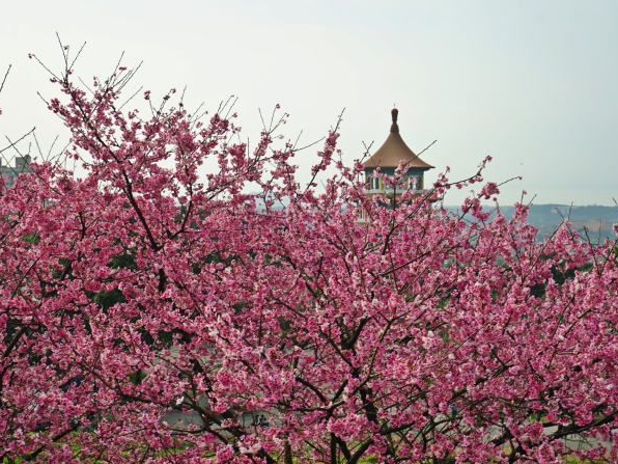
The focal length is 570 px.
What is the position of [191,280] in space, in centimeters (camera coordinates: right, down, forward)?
(-126, 52, 615)

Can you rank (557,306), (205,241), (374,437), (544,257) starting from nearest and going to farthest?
(374,437)
(557,306)
(205,241)
(544,257)

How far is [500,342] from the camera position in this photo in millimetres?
4873

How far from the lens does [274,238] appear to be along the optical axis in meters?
7.55

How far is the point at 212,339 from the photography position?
5405mm

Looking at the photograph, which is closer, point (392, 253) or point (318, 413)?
point (318, 413)

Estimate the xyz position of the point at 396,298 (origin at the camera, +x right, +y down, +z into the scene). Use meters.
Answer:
(0.72, 0.55, 4.63)

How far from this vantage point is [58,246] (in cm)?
713

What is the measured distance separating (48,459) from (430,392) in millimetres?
4549

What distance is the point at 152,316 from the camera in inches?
248

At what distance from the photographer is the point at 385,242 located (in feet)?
21.3

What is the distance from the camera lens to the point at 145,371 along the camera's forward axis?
540cm

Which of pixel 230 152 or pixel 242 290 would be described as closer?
pixel 242 290

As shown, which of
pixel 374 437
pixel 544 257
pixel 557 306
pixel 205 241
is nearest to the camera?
pixel 374 437

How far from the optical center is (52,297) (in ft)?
22.5

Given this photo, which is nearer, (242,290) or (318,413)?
(318,413)

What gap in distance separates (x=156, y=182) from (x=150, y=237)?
70 cm

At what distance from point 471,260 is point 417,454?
363 centimetres

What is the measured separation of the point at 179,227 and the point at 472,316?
4.14 metres

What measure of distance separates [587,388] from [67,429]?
5.52m

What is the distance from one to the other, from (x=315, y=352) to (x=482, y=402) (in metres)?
2.21

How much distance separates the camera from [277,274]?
7661 millimetres

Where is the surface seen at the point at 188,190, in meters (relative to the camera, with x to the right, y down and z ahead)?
(-1.49, -0.51, 7.06)
